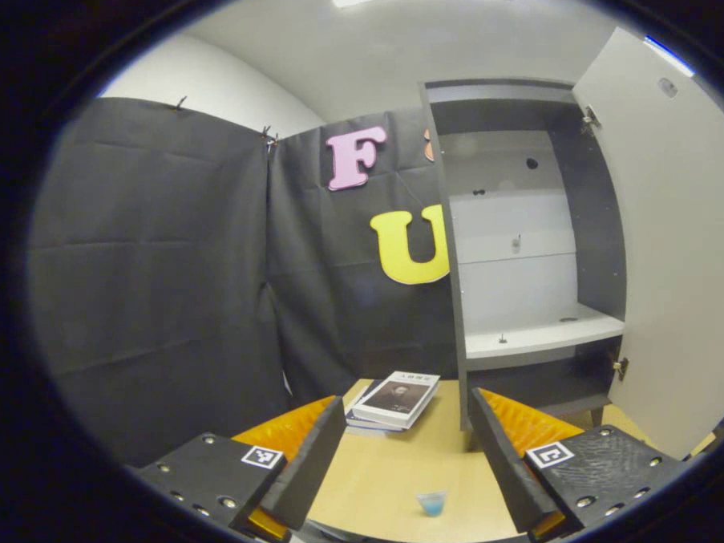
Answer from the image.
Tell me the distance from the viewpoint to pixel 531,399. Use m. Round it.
0.45 m
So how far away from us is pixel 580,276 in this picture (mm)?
547 mm
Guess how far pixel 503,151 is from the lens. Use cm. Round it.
63 cm
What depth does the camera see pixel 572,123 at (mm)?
374 mm
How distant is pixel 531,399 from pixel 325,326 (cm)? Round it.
85 cm
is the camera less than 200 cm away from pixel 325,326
yes
